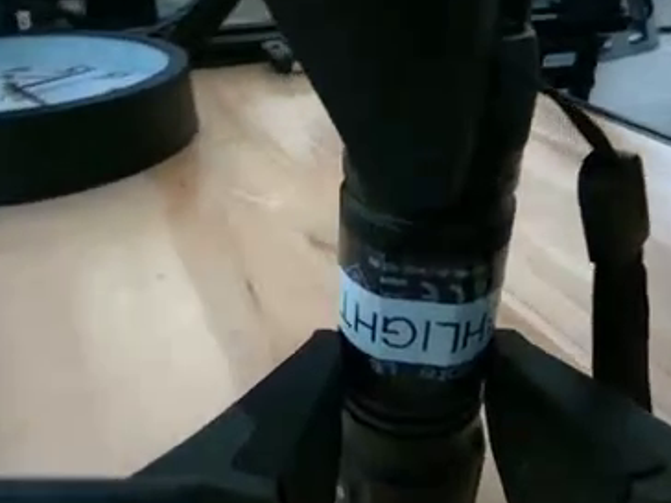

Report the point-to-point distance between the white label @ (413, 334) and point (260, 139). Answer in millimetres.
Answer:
About 283 mm
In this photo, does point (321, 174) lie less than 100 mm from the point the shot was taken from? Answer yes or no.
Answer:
No
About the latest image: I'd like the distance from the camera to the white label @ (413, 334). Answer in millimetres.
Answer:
About 88 mm
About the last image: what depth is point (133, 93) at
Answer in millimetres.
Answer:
About 283 mm
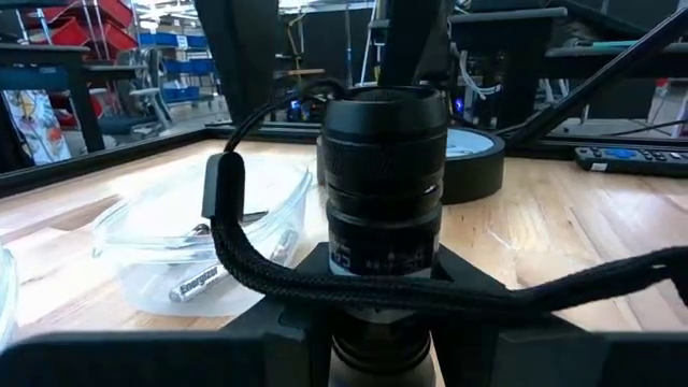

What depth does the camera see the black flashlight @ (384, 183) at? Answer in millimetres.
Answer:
About 72 mm
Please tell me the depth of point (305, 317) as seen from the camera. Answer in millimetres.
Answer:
About 62 mm
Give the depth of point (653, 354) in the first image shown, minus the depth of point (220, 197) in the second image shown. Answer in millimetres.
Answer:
117 mm
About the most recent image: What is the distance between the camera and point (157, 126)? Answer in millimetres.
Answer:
About 2788 mm
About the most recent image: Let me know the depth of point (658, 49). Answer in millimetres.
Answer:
About 370 mm
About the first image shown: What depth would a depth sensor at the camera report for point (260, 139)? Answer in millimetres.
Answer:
About 354 mm
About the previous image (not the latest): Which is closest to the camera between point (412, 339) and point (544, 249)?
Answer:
Point (412, 339)
